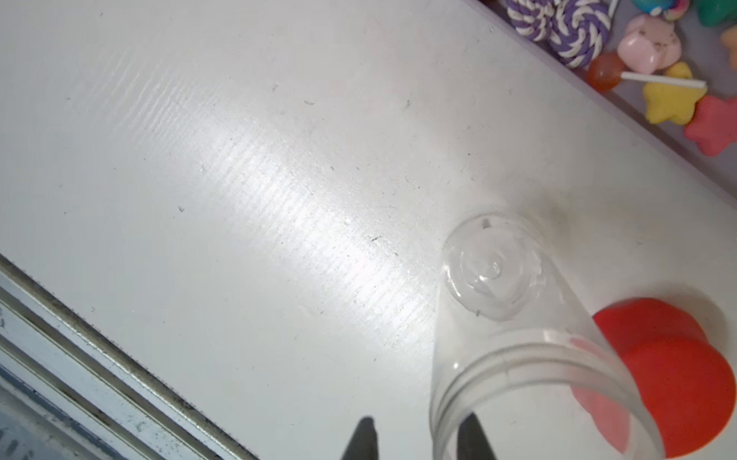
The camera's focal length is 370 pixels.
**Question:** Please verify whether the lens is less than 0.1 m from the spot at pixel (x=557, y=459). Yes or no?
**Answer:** No

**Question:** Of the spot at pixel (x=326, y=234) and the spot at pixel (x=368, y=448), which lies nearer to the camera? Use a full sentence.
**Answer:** Of the spot at pixel (x=326, y=234) and the spot at pixel (x=368, y=448), the camera is closer to the spot at pixel (x=368, y=448).

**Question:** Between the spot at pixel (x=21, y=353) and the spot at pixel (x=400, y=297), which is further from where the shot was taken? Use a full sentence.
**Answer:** Depth comparison of the spot at pixel (x=400, y=297) and the spot at pixel (x=21, y=353): the farther is the spot at pixel (x=21, y=353).

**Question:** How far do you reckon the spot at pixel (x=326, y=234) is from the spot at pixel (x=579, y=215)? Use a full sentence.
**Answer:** Measured in 3D, the distance from the spot at pixel (x=326, y=234) to the spot at pixel (x=579, y=215) is 0.130 m.

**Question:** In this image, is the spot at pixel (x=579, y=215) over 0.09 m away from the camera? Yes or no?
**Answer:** Yes

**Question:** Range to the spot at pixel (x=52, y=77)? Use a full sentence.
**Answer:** The spot at pixel (x=52, y=77) appears at a camera distance of 0.207 m.

